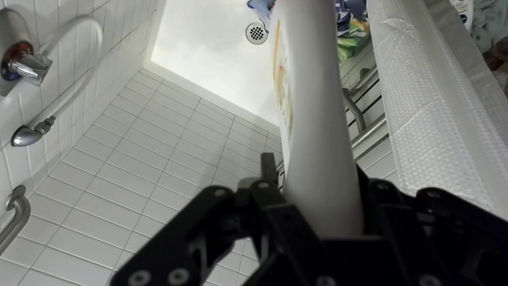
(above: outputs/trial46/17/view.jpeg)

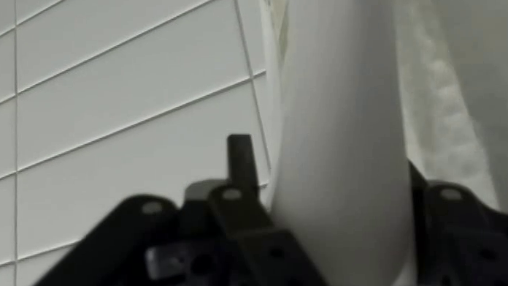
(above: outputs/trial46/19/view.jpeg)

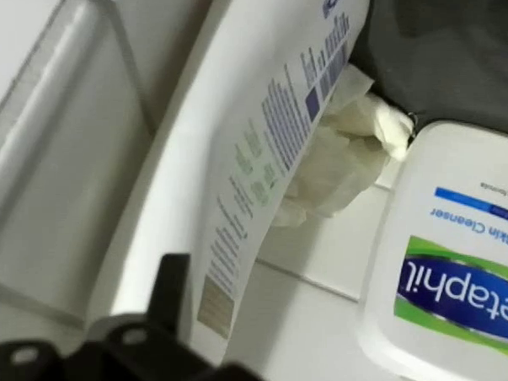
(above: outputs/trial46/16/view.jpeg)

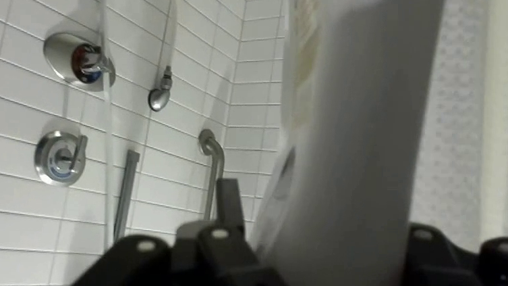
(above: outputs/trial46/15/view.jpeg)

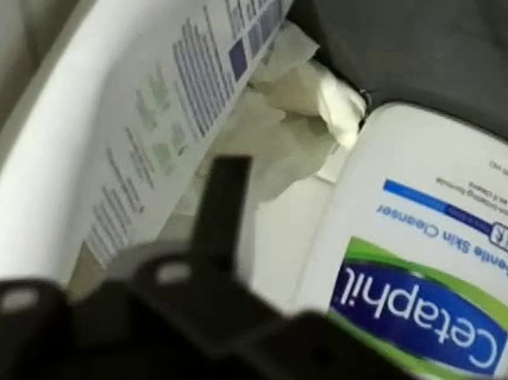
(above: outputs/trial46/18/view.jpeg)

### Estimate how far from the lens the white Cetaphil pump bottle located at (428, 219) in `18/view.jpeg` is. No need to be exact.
About 36 cm

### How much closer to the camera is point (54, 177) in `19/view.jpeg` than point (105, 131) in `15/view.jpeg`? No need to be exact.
77 cm

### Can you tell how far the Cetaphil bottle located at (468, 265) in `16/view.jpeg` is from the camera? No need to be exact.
About 30 cm

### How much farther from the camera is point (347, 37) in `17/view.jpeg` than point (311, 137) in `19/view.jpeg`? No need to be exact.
120 cm

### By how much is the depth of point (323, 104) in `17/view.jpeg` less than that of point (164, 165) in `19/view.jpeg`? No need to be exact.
23 cm

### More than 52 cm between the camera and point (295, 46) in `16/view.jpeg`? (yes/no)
No

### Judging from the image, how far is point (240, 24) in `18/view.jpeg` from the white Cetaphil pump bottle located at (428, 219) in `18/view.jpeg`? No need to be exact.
About 12 cm

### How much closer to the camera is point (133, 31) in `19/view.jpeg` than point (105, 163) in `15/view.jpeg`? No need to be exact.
78 cm

